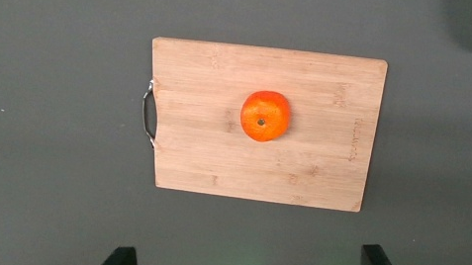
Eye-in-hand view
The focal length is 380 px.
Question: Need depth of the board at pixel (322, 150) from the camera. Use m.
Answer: 0.572 m.

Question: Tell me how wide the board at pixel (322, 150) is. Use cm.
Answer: 32.5 cm.

